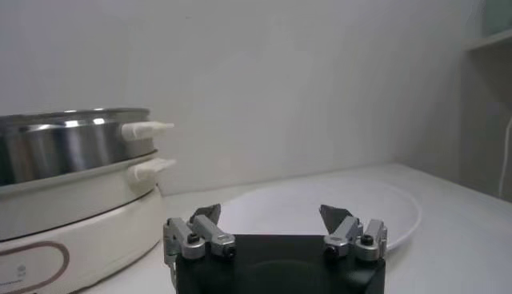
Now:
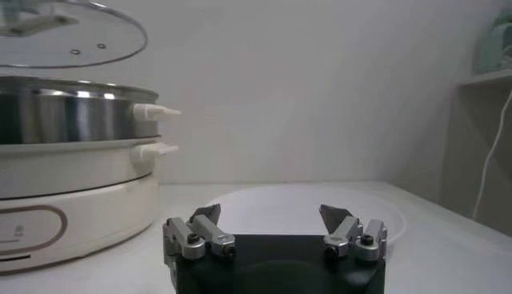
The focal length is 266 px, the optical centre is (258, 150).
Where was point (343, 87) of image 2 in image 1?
[342, 72]
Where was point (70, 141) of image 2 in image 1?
[64, 173]
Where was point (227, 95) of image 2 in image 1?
[224, 97]
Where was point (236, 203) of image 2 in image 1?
[243, 208]
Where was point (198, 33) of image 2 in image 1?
[186, 39]
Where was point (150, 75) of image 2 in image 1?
[144, 88]
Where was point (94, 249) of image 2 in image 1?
[102, 276]
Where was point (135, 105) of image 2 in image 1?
[123, 127]
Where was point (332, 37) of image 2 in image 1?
[324, 21]
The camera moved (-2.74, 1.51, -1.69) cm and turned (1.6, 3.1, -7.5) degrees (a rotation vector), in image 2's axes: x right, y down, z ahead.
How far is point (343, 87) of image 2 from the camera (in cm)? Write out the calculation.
Match in image 1: (342, 72)
Lens distortion: small
Without the rotation = (342, 72) rotated by (-1.6, -3.1, 7.5) degrees = (335, 92)
Disparity in x = 335 − 343 = -8 px, too small to triangulate
Depth ≈ 71.7 cm
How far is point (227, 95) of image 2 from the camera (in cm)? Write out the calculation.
Match in image 1: (224, 97)
Lens distortion: small
Without the rotation = (224, 97) rotated by (-1.6, -3.1, 7.5) degrees = (216, 99)
Disparity in x = 216 − 227 = -11 px
Pixels from centre = 216 − 258 = -42 px
Depth = (focal length × move right − pixels from centre × move ahead) ÷ disparity = (266 × (-2.74) − (-42) × (-1.69)) ÷ (-11) = (-728.84 − 70.98) ÷ (-11) = -799.82 ÷ (-11) = 72.7 cm
